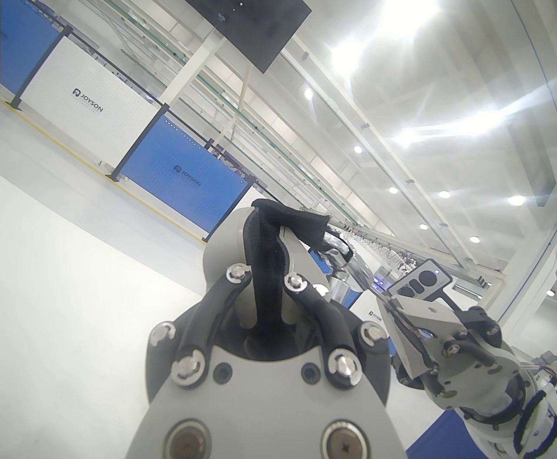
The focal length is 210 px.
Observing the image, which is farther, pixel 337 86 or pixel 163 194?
pixel 337 86

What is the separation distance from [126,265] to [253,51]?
322.3 centimetres

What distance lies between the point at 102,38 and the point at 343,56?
450.1 cm

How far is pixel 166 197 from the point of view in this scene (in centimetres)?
288.4

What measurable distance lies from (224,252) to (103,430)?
24.5 cm

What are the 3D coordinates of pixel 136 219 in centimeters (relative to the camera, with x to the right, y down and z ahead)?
(-142.3, -10.9, 217.9)

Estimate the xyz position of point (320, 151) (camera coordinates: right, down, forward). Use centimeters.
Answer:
(133.2, -206.5, 541.5)

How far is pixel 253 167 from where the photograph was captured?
5983 millimetres

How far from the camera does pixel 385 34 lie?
2.81m

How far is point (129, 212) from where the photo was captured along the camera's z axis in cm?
220.4

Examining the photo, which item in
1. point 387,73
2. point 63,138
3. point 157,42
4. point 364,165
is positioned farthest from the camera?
point 364,165

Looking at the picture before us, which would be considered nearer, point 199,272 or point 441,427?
point 441,427

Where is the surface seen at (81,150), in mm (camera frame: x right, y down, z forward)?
(-2459, -1033, 2561)

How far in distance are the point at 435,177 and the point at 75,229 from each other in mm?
5409

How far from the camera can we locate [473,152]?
3373mm

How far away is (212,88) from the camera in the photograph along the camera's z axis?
4672 mm

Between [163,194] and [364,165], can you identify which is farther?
[364,165]

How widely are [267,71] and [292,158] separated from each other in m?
2.30

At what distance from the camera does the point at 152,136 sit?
2.66 metres

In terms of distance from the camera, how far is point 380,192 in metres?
5.44

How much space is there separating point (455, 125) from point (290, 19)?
3090 mm

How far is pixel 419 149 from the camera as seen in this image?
12.791 ft

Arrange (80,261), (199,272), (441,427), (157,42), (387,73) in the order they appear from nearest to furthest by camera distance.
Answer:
(80,261) → (441,427) → (199,272) → (387,73) → (157,42)
